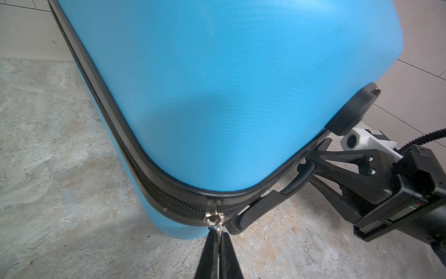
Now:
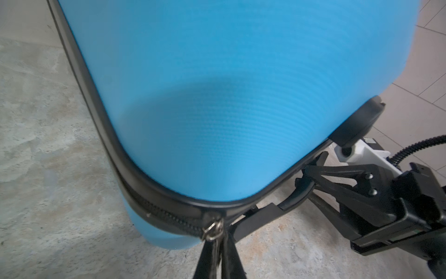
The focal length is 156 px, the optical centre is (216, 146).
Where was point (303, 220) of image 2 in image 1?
[316, 220]
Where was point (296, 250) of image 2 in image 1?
[311, 252]
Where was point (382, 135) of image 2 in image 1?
[398, 121]
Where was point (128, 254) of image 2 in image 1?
[145, 266]
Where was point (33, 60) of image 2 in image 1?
[42, 78]
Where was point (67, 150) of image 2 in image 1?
[81, 166]
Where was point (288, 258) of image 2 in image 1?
[303, 261]
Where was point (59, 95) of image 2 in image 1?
[69, 111]
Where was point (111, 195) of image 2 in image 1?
[125, 208]
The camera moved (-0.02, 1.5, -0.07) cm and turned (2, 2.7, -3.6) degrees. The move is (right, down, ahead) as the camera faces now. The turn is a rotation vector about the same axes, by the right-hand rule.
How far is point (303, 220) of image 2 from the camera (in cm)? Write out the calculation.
Match in image 1: (316, 220)
Lens distortion: small, but non-square pixels can throw off triangulation
Depth by eye ~ 22.6 cm
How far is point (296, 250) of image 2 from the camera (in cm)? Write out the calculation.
Match in image 1: (311, 252)
Lens distortion: small, but non-square pixels can throw off triangulation
Depth by eye ~ 19.2 cm
